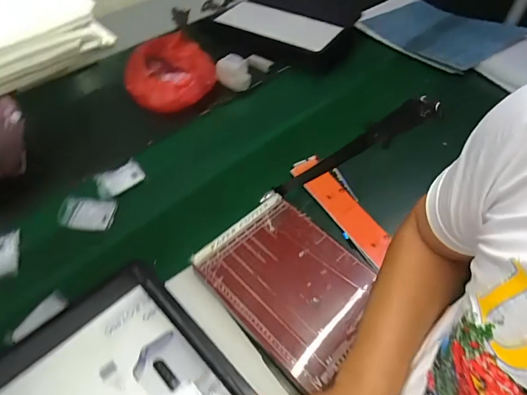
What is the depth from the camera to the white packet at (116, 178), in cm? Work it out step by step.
Edges: (97, 193), (144, 171)
True size across the line of sight ≈ 13.0 cm
Size in pixels = √((144 - 97)² + (193 - 171)²) = 52 px
Focal length ≈ 360 px
Depth = focal length × true size / size in pixels = 360 × 13.0 / 52 = 90.0 cm
